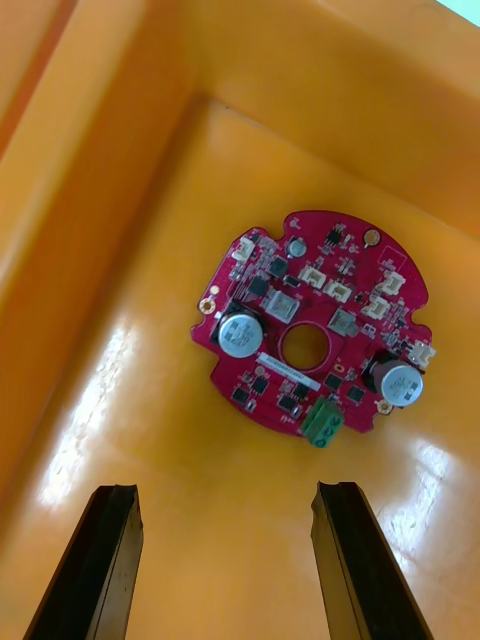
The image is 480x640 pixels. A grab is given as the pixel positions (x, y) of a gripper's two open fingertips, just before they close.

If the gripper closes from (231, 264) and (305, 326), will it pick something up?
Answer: No

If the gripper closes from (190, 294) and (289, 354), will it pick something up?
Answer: Yes

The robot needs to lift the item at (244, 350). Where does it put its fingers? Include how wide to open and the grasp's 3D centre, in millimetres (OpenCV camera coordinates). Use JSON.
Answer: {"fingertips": [[190, 331], [288, 321]], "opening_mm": 38, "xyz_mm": [3, 6, 151]}

